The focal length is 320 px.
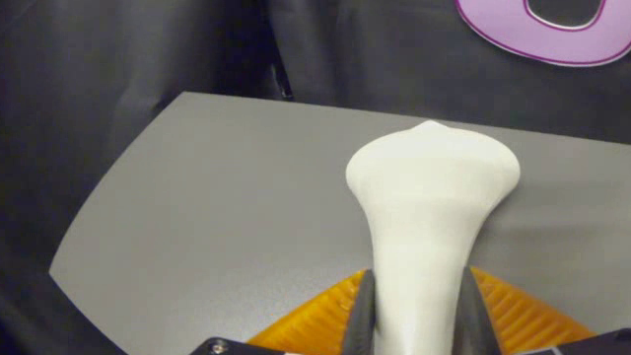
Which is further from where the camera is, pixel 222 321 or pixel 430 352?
pixel 222 321

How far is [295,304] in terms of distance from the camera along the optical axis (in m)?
0.187

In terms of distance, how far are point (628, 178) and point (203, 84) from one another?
0.508 m

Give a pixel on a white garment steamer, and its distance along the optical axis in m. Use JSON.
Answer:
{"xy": [424, 243], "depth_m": 0.154}

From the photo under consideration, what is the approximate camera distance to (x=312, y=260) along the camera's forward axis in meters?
0.206

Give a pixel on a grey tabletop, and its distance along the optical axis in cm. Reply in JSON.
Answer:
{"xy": [228, 212], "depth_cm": 25.1}

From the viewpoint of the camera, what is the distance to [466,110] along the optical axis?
0.522 meters

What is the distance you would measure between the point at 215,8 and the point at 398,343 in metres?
0.440

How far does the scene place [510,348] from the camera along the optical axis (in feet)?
0.234

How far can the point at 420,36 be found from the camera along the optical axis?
434mm

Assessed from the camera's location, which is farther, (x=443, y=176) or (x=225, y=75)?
(x=225, y=75)

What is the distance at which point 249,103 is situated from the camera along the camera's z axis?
0.360 meters

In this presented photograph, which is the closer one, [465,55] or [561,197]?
[561,197]

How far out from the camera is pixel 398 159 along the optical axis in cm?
19.6

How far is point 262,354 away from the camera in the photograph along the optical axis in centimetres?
7.8

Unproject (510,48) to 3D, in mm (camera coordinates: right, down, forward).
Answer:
(281, -224, 383)

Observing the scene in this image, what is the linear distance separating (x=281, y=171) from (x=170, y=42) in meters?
0.272

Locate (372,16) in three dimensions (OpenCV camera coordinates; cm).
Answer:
(6.9, -27.5, 42.4)

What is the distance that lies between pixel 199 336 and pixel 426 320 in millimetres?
151
